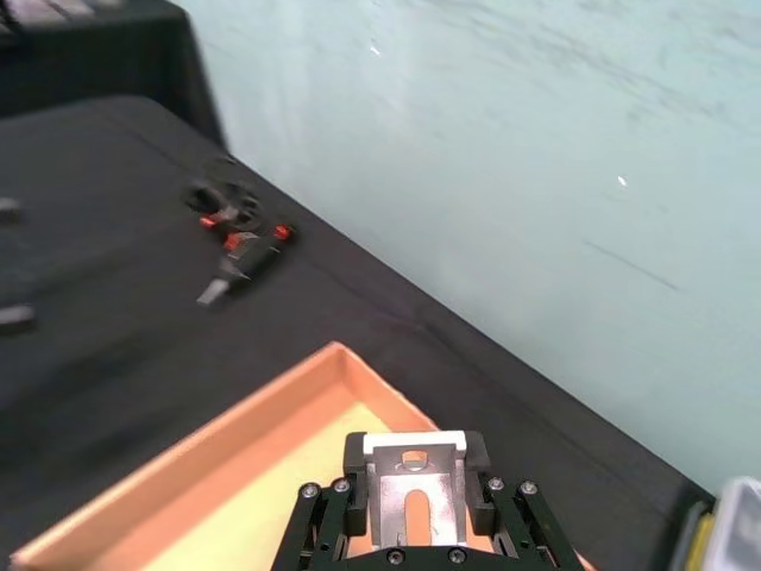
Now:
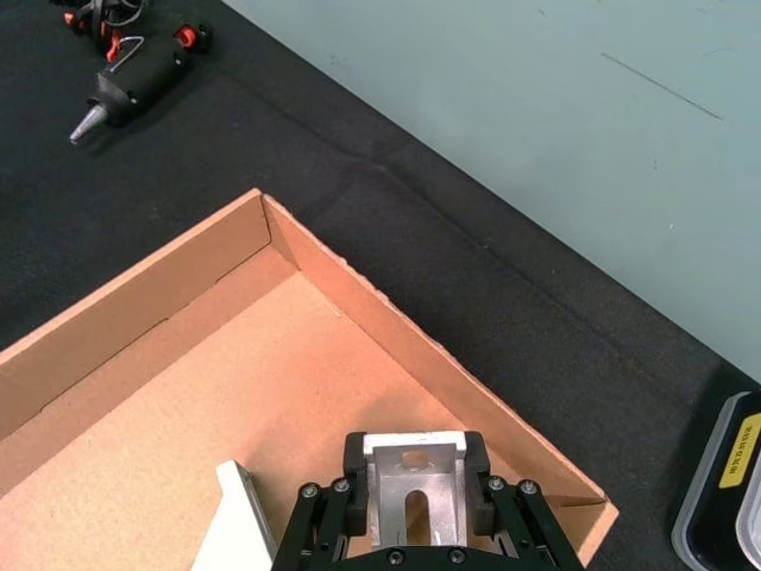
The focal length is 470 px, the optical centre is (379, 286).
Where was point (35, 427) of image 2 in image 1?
[173, 509]
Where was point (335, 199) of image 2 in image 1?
[386, 349]
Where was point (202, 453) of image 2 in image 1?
hidden
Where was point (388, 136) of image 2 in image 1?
[423, 304]
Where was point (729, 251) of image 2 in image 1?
[715, 397]
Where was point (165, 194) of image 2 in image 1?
[264, 343]
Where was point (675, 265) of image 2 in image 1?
[673, 410]
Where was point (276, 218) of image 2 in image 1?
[348, 361]
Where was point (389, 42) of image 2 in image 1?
[417, 222]
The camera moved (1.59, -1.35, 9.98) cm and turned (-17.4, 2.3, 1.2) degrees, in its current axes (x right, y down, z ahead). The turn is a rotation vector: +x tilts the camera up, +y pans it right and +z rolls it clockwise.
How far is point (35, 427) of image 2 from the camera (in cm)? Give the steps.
In image 1: (173, 509)
Lens distortion: small
With the camera's turn undone = (173, 509) rotated by (17.4, -2.3, -1.2) degrees = (173, 358)
Parallax in x = 173 − 35 = 138 px
Pixels from centre = 173 − 379 = -206 px
Depth = (focal length × move right − pixels from centre × move ahead) ÷ parallax = (470 × 1.59 − (-206) × 9.98) ÷ 138 = (747.3 − (-2055.88)) ÷ 138 = 2803.18 ÷ 138 = 20.3 cm
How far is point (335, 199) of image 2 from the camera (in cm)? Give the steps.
In image 1: (386, 349)
Lens distortion: small
With the camera's turn undone = (386, 349) rotated by (17.4, -2.3, -1.2) degrees = (367, 205)
Parallax in x = 367 − 335 = 32 px
Pixels from centre = 367 − 379 = -12 px
Depth = (focal length × move right − pixels from centre × move ahead) ÷ parallax = (470 × 1.59 − (-12) × 9.98) ÷ 32 = (747.3 − (-119.76)) ÷ 32 = 867.06 ÷ 32 = 27.1 cm
